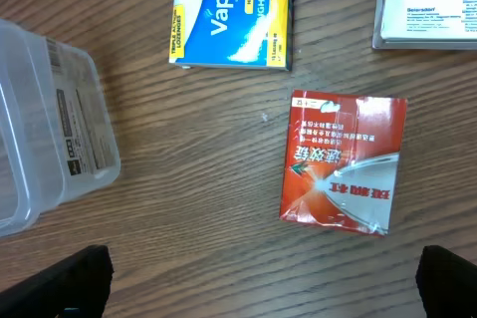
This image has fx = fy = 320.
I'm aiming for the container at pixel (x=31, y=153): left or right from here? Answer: Looks like left.
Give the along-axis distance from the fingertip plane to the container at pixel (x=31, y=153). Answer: I'd say 7.9 cm.
